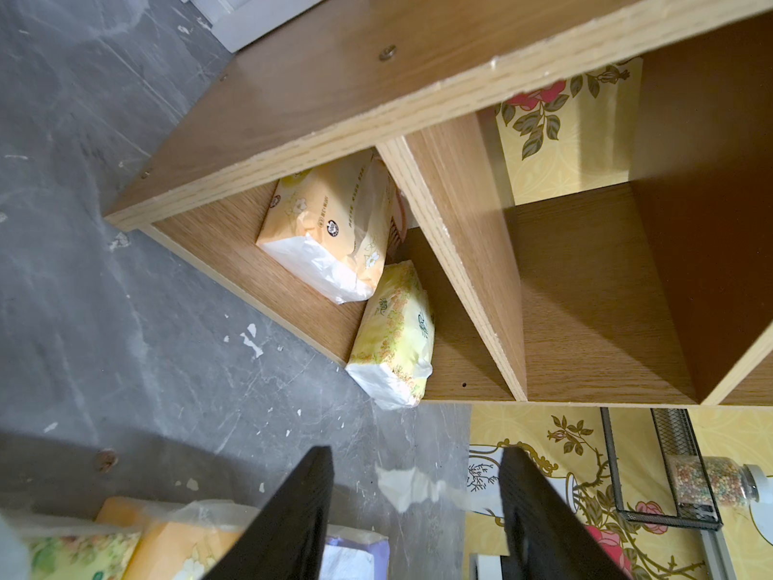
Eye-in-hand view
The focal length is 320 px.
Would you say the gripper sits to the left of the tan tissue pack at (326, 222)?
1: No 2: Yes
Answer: 1
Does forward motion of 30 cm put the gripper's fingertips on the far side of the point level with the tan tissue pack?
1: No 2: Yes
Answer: 2
